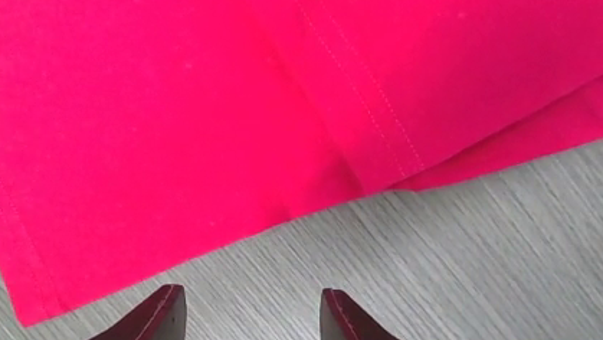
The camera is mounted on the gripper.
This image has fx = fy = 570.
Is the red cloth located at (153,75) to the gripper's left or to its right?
Left.
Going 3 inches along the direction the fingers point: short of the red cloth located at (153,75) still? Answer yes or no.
Yes.
